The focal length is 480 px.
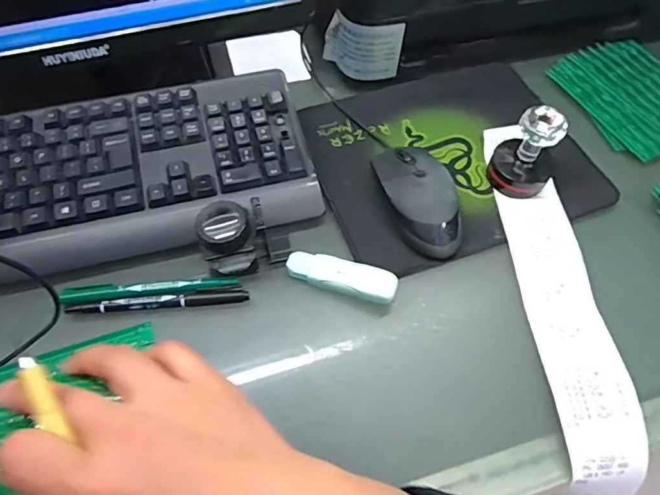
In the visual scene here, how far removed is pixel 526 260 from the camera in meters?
0.408

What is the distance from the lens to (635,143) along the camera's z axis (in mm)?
482

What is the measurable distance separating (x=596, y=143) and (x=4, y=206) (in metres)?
0.543

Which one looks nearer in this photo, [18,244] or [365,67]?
[18,244]

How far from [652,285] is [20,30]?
23.46 inches

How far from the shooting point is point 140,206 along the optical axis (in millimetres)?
400

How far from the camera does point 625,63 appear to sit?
536 millimetres

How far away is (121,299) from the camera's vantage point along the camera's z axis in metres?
0.371

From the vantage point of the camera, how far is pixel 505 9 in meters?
0.483

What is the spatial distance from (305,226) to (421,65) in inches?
8.94

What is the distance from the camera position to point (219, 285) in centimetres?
38.1

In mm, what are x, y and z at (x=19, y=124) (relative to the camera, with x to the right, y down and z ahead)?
(-276, -109, 424)

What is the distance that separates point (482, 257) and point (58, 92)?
0.419m

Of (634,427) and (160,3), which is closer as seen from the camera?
(634,427)

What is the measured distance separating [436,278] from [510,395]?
106 mm

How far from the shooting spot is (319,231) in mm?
423

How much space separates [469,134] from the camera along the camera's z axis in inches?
19.26

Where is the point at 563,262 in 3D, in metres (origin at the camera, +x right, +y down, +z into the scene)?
(0.194, 0.013, 0.408)

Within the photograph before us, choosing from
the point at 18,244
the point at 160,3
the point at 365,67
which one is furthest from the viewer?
the point at 365,67

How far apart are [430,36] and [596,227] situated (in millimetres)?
249

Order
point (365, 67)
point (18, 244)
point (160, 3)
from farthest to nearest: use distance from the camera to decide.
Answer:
point (365, 67), point (160, 3), point (18, 244)

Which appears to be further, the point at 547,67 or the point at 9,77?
the point at 547,67

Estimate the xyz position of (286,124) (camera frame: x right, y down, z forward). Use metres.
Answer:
(-0.041, -0.116, 0.455)
